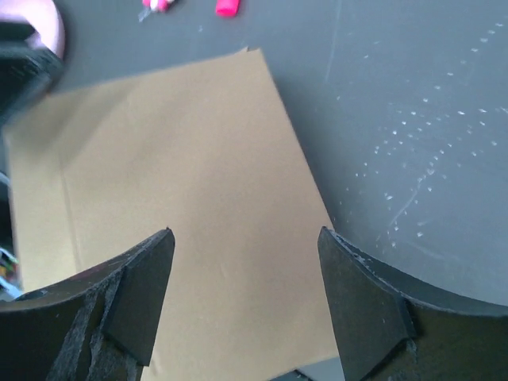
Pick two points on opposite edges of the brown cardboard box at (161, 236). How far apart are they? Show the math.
Real size ≈ 22.6 cm
Endpoints: (22, 267), (321, 201)
Apparent size = sqrt((321 - 22)^2 + (267 - 201)^2) = 306 px
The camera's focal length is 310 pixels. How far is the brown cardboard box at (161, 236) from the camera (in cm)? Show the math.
Distance = focal length * real size / apparent size = 310 * 22.6 / 306 = 22.9 cm
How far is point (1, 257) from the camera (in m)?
0.41
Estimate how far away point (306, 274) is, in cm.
21.7
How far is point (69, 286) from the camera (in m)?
0.08
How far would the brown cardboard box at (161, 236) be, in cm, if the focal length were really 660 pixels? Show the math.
Distance = focal length * real size / apparent size = 660 * 22.6 / 306 = 48.7 cm
